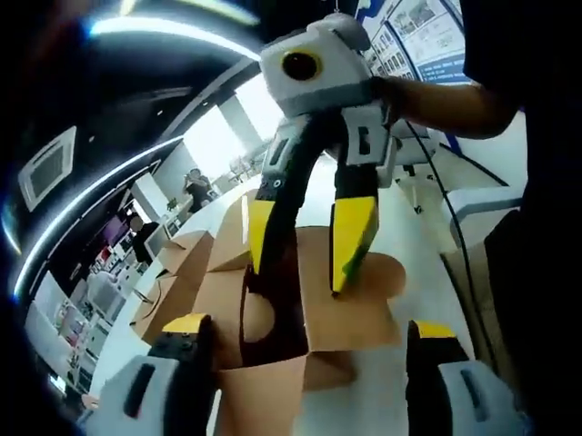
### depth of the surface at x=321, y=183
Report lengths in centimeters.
43.0 cm.

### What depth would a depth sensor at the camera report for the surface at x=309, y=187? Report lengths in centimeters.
44.3 cm.

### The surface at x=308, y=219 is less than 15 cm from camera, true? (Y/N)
N.

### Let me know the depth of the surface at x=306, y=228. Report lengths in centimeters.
14.0 cm.

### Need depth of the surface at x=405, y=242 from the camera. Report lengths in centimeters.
18.7 cm.

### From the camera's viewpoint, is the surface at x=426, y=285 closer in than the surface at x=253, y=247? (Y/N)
N.

